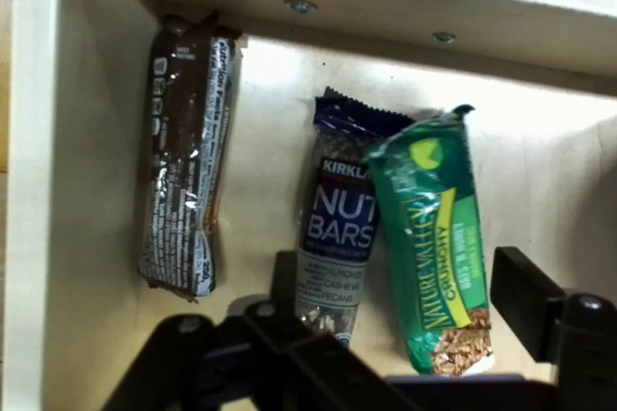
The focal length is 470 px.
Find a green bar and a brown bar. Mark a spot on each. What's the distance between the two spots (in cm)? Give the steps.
Green bar: pixel (432, 240), depth ≈ 20.4 cm
Brown bar: pixel (180, 163), depth ≈ 20.7 cm
Gap across the image ≈ 11.5 cm
Depth gap = 20.7 − 20.4 = 0.3 cm
Distance = √(gap across the image² + depth gap²) = √(11.5² + 0.3²) = 11.5 cm
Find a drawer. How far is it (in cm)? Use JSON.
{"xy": [31, 253], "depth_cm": 15.3}
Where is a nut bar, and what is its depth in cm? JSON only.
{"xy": [338, 220], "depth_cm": 21.3}
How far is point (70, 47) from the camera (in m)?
0.145
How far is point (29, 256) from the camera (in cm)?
15.3
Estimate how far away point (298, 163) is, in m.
0.233
